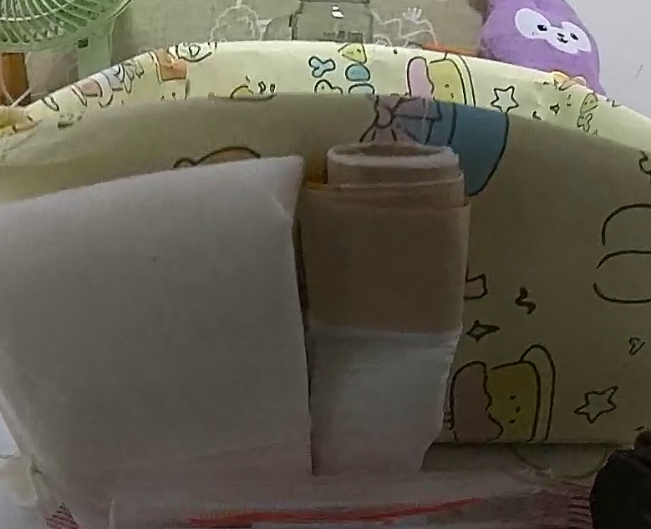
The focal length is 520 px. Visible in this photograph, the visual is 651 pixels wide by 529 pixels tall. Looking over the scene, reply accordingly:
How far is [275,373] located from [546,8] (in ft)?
1.948

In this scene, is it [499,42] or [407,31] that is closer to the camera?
[499,42]

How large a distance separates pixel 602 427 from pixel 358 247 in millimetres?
104

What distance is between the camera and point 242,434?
0.321 feet

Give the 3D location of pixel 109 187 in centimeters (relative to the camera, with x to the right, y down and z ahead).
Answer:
(-3.6, -1.5, 8.3)

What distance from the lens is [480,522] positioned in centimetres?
10.1

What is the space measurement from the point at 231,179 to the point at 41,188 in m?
0.042

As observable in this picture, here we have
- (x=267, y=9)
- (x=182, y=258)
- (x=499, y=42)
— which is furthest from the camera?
(x=267, y=9)

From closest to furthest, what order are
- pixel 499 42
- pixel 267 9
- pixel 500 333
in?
1. pixel 500 333
2. pixel 499 42
3. pixel 267 9

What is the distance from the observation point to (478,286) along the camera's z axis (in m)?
0.112

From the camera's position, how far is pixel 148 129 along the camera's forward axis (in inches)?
3.59

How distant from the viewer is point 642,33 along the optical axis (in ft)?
1.812

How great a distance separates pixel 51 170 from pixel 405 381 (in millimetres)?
84

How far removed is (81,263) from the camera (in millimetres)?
79

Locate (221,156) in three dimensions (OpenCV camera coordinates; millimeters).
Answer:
(-19, -21, 94)

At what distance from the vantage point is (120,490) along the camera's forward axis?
9.5 centimetres

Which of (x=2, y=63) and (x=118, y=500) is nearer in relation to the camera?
(x=118, y=500)

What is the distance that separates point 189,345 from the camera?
0.288 feet

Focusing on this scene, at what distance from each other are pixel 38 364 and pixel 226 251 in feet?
0.133

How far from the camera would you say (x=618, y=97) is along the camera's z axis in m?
0.601

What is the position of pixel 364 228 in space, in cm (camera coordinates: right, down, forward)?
(0.7, -0.6, 8.8)

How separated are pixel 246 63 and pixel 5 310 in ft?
0.588
